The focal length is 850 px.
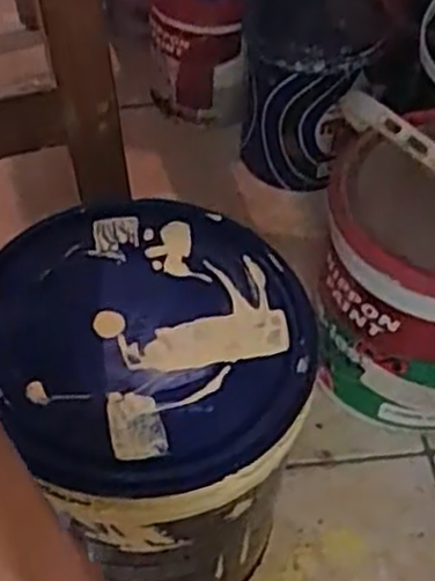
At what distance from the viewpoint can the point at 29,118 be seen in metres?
0.565

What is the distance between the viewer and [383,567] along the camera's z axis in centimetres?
55.0

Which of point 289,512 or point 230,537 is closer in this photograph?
point 230,537

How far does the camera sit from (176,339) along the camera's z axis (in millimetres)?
410

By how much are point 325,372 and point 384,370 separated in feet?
0.208

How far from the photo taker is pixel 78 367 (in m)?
0.399

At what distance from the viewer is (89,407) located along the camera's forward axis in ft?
1.263

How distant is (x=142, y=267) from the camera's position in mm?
441

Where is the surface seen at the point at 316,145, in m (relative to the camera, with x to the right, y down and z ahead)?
(0.078, -0.117, 0.705)

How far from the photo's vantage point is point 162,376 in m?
0.397

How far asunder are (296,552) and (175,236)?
232 mm

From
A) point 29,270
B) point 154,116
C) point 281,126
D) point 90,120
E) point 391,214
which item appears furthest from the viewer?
point 154,116

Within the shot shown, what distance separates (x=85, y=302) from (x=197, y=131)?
15.97 inches

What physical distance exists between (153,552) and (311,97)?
0.386 meters

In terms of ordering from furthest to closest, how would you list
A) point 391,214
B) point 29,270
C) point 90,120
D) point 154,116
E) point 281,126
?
1. point 154,116
2. point 281,126
3. point 90,120
4. point 391,214
5. point 29,270

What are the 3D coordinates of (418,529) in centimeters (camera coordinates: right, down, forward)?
(13.1, 15.8, 56.6)

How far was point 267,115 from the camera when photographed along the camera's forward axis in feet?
2.299

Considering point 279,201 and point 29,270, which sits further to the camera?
point 279,201

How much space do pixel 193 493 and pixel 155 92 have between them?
495 millimetres

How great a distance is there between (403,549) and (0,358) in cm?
30.9

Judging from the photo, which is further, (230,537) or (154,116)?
(154,116)

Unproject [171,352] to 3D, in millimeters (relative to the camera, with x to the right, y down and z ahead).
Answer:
(-22, 30, 406)

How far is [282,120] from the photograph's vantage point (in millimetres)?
696
